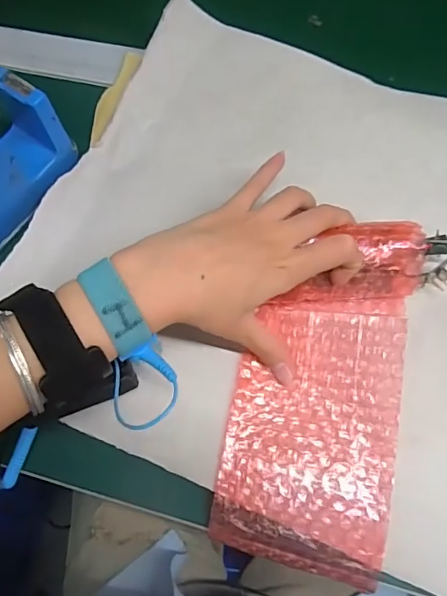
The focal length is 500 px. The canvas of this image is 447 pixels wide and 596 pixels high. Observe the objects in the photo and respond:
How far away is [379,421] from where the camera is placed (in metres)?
0.308

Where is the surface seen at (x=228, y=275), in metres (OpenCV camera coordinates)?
(0.002, -0.012, 0.272)

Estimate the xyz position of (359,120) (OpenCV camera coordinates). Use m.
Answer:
(0.098, -0.129, 0.379)

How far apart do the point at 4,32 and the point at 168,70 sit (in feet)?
0.555

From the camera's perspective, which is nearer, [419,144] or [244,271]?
[244,271]

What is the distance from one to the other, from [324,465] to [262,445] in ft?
0.123

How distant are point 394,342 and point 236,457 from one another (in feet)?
0.386

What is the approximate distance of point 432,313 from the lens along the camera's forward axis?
345mm

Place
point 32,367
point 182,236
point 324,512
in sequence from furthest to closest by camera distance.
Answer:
point 324,512 → point 182,236 → point 32,367

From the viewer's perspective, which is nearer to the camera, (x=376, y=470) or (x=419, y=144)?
(x=376, y=470)

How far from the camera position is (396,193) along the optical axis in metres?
0.362

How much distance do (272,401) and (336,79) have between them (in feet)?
0.799

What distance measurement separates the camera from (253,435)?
313mm

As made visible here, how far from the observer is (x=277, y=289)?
29.4 centimetres

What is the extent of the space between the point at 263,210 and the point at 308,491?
0.168 metres

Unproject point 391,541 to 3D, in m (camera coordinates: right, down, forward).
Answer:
(0.094, 0.138, 0.296)

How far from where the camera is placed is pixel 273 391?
32.5 cm

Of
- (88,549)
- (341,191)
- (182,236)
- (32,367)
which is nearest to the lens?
(32,367)

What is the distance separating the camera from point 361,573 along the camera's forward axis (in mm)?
297

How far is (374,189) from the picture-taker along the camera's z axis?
0.362 meters

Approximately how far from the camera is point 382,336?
317 millimetres

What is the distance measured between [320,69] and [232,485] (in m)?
0.304
